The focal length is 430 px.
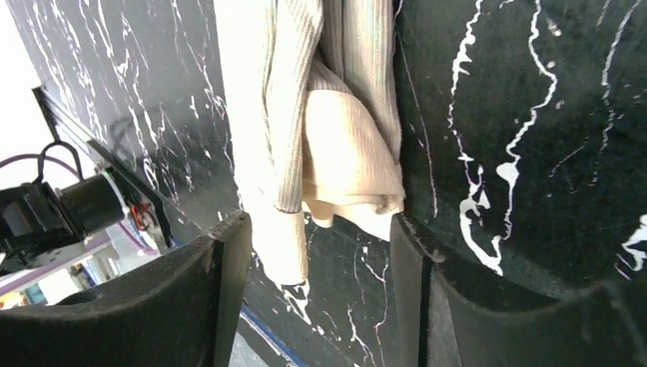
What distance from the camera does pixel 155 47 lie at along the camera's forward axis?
293 mm

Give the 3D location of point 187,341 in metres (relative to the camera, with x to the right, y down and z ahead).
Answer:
(-0.026, 0.030, 0.085)

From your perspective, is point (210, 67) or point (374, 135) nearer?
point (374, 135)

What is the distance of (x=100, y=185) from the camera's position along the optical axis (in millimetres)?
507

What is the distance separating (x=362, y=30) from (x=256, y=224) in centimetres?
8.3

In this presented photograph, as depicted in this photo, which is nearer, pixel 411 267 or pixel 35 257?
pixel 411 267

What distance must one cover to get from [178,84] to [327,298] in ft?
0.556

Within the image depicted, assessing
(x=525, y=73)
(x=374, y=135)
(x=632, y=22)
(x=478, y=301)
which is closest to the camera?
(x=478, y=301)

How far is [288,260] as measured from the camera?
0.560 ft

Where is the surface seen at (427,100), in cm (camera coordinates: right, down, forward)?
(3.6, -2.8, 14.5)

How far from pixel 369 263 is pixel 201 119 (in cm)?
15.0

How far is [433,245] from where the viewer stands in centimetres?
10.6

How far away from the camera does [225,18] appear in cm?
14.5

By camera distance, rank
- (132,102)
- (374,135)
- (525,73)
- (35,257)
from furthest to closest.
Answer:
1. (35,257)
2. (132,102)
3. (374,135)
4. (525,73)

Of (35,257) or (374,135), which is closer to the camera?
(374,135)

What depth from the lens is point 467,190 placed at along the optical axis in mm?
149

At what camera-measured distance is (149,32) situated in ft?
0.949

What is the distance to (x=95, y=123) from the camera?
513mm

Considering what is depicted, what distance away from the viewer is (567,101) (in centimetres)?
11.1

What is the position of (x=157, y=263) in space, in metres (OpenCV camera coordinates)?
(-0.038, 0.018, 0.100)

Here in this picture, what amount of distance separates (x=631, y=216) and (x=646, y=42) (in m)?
0.046

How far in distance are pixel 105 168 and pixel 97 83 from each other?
15.0 centimetres

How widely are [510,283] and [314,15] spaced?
0.304 feet
